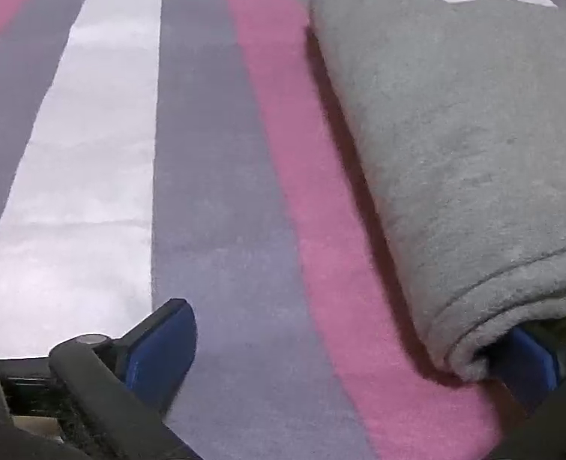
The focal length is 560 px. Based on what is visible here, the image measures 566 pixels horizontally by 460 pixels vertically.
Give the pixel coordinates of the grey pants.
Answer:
(554, 139)

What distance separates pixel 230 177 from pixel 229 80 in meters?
0.086

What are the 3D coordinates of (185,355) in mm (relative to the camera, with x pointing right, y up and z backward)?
(-24, -31, -132)

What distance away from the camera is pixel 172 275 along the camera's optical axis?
16.4cm

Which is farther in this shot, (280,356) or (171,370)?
(280,356)

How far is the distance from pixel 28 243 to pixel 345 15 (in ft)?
0.529

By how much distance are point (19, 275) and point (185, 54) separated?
0.587 feet

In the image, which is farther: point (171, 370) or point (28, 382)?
point (171, 370)

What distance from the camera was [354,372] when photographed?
14.6 cm

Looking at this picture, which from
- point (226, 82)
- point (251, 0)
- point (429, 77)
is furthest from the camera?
point (251, 0)

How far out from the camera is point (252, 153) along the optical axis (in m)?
0.224

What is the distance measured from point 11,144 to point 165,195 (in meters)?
0.074

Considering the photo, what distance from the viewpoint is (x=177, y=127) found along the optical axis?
0.760ft

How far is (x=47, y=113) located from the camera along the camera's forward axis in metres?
0.228

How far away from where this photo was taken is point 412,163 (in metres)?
0.159

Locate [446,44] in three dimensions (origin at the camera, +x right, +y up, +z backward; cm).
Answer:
(6.1, 7.0, -19.6)

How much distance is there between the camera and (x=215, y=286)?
6.48 inches

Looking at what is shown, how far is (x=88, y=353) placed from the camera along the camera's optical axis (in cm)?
9.6
